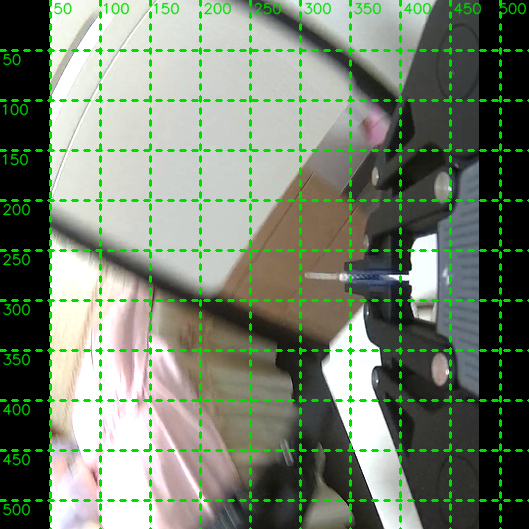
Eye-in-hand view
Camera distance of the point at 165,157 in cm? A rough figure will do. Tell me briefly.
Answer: 29 centimetres from the camera.
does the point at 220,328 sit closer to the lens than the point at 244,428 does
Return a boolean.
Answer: False
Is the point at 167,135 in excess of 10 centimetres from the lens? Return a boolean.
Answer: True
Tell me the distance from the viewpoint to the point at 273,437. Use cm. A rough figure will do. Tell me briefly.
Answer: Depth: 61 centimetres.
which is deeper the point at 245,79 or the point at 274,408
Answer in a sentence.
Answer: The point at 274,408 lies farther out.
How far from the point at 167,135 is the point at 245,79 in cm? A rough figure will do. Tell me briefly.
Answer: Just about 10 centimetres.
